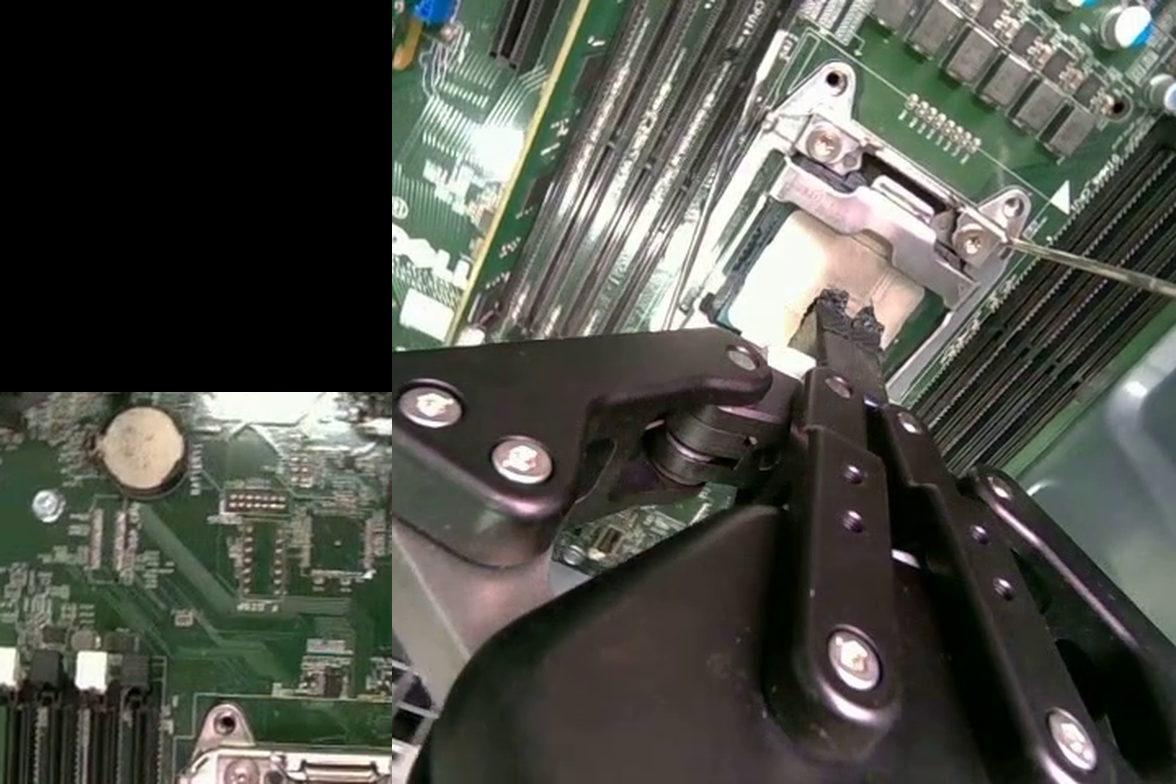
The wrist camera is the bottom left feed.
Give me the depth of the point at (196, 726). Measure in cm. Looks like 19.0 cm.
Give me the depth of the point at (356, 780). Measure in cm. Looks like 17.9 cm.
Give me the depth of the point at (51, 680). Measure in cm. Looks like 17.8 cm.
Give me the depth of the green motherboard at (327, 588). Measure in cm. Looks like 18.9 cm.
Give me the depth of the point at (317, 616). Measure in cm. Looks like 18.9 cm.
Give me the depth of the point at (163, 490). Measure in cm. Looks like 19.4 cm.
